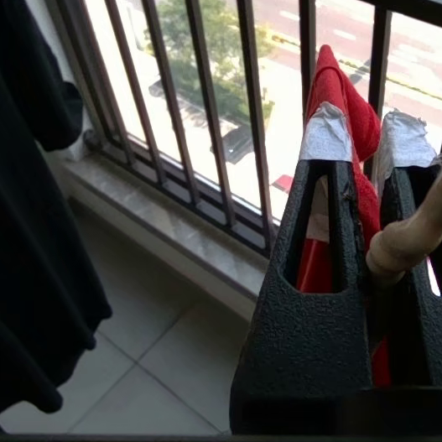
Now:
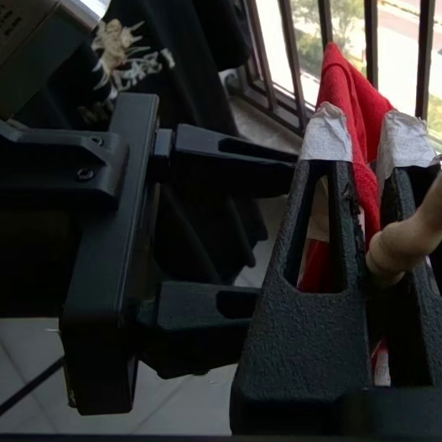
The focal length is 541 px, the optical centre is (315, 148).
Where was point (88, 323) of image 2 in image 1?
moved
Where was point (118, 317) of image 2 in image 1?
moved
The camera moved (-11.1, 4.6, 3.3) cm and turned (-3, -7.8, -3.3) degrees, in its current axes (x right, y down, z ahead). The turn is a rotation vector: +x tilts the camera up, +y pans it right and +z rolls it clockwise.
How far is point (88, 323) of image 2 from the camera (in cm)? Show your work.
In image 1: it moved, so can't triangulate
Depth by eye ~ 13.6 cm
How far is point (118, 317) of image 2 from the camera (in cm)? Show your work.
In image 1: it moved, so can't triangulate
Depth by eye ~ 13.8 cm
